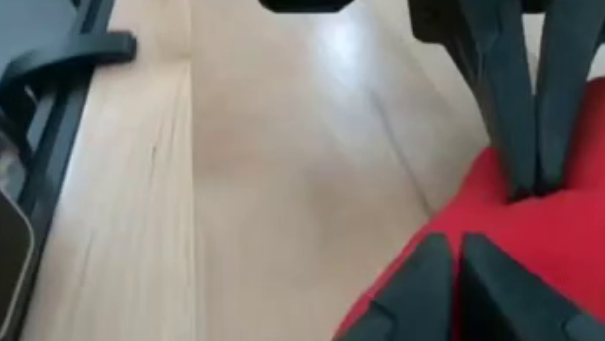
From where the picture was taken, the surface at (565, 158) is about 12.9 cm away.
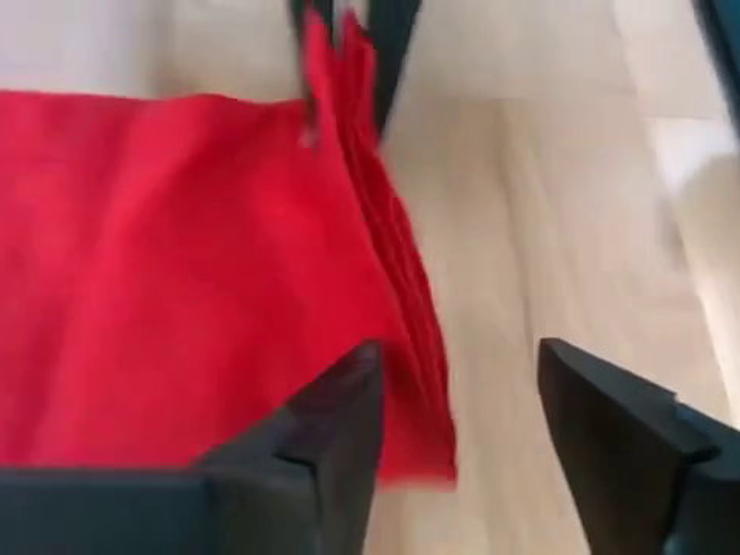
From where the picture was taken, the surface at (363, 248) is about 13.4 cm away.
